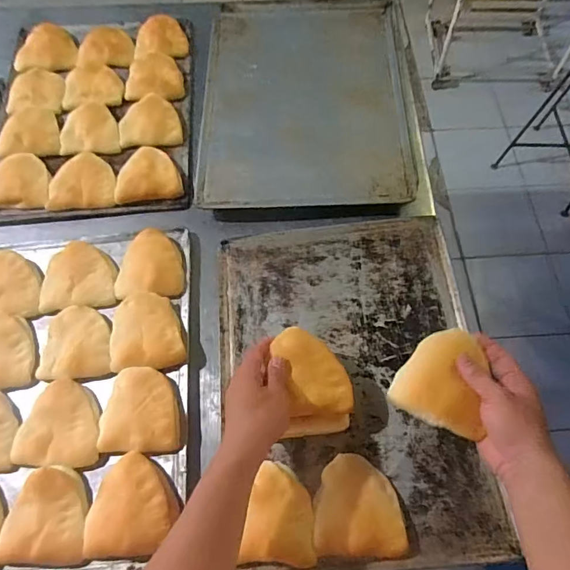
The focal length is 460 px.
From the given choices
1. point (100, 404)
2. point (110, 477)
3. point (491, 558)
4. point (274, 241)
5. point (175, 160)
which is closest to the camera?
point (491, 558)

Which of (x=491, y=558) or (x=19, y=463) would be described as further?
(x=19, y=463)

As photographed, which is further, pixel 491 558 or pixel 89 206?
pixel 89 206

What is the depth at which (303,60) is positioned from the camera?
81.7cm

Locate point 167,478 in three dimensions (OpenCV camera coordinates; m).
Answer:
(-0.137, 0.228, 0.532)

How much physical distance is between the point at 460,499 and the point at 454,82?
1.843m

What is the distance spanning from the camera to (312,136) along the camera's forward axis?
747mm

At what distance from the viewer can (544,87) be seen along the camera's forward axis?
1.894 meters

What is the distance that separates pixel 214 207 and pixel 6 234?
1.065 feet

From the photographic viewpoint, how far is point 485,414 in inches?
17.32

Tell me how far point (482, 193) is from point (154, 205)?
1.581 meters

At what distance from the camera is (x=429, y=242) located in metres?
0.666

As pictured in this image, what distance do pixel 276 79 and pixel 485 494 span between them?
2.296 feet

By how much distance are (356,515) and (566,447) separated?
4.195ft

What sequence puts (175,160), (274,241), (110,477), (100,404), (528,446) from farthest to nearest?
(175,160)
(274,241)
(100,404)
(110,477)
(528,446)

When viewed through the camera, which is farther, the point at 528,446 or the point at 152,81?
the point at 152,81

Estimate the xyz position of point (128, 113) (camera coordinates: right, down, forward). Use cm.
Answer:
(-26.2, -28.7, 80.7)

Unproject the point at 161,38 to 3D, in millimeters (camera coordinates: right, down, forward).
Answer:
(-222, -445, 879)

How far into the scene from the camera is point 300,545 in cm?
48.3

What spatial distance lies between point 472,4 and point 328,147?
188.0 cm

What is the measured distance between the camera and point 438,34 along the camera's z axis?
2062 millimetres

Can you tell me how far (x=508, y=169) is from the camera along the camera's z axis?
1814 millimetres

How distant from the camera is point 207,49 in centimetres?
88.6
